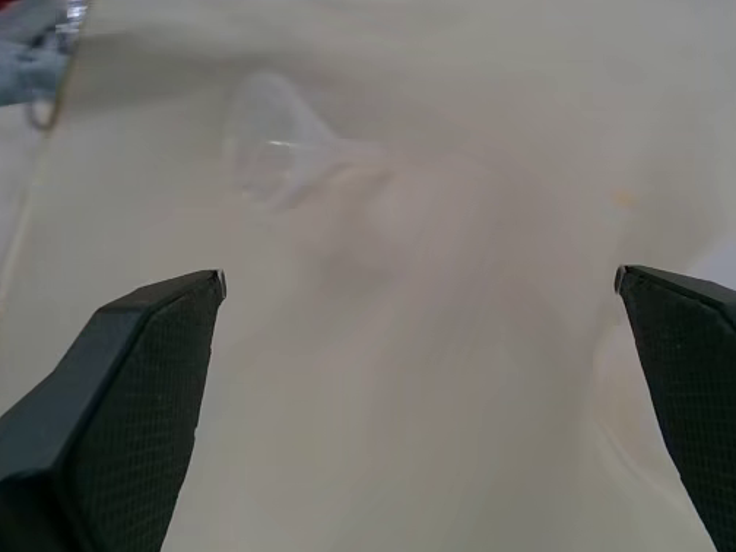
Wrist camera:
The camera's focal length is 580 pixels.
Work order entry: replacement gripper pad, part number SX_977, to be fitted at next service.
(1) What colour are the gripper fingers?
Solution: Black or very dark grey
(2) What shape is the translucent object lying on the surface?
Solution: It is a cone that narrows to a stem.
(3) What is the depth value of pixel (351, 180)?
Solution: Pixel (351, 180) sits 28.0 cm from the camera.
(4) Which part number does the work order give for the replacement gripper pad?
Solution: SX_977
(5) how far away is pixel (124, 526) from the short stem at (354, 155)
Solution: The distance of the short stem at (354, 155) from pixel (124, 526) is about 24.4 cm.
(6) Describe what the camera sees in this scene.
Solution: A blurry, pale surface fills most of the view, with a translucent object lying on it towards the top left. Two dark gripper fingers reach in from the left and right edges. Part of a grey-blue item shows in the top left corner, and something pale and rounded is partly hidden at the right.
